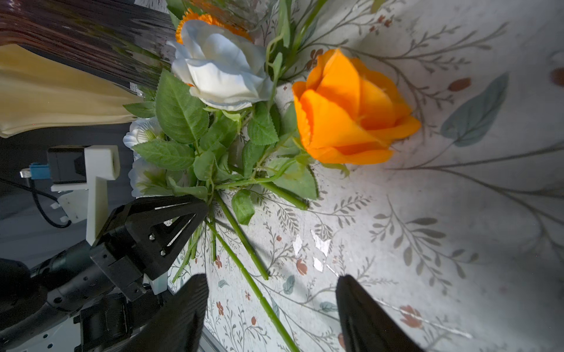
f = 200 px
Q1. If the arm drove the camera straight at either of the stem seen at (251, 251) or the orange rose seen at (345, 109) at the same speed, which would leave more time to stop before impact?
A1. the stem

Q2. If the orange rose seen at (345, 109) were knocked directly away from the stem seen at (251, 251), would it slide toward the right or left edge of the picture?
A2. right

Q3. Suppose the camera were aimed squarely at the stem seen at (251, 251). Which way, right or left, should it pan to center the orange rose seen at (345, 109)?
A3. right

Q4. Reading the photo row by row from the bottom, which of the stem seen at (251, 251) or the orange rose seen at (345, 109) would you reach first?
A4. the stem

